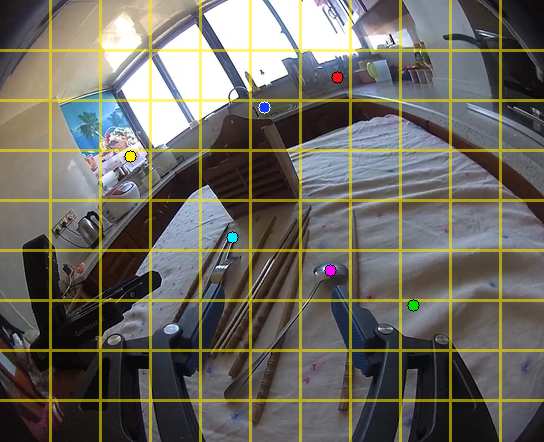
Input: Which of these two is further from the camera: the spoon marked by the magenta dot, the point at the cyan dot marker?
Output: The point at the cyan dot marker.
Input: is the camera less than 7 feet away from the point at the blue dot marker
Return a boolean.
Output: True
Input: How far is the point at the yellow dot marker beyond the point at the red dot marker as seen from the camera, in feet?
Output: 1.7 feet.
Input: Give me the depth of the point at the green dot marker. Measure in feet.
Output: 0.5 feet.
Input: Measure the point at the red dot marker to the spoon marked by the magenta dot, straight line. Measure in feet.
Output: 5.6 feet.
